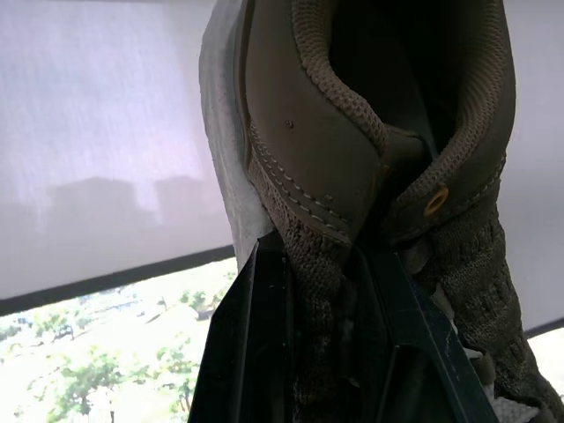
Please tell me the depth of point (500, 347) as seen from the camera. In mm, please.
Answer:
~93 mm
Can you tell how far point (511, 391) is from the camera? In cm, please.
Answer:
~9.2 cm
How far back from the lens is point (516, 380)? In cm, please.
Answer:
~9.2 cm
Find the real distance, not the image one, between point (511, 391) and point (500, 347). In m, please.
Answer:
~0.012 m
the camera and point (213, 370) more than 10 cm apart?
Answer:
nope
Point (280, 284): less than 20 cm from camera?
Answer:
yep
